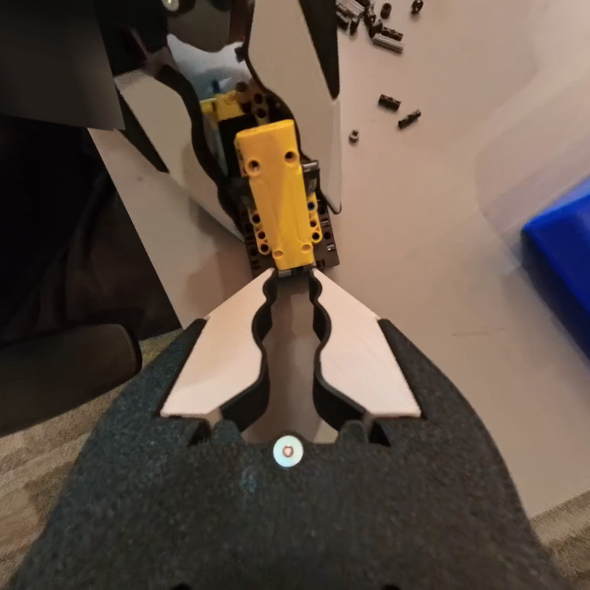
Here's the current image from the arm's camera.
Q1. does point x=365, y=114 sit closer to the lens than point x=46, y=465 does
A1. yes

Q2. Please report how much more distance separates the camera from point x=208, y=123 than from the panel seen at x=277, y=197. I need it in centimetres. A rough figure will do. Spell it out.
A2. three centimetres

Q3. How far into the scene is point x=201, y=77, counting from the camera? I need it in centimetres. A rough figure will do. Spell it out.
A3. nineteen centimetres

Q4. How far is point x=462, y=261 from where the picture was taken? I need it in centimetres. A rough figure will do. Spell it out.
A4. eighteen centimetres

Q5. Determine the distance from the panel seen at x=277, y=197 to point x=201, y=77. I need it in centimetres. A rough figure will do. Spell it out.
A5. fifteen centimetres

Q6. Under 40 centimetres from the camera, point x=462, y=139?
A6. yes

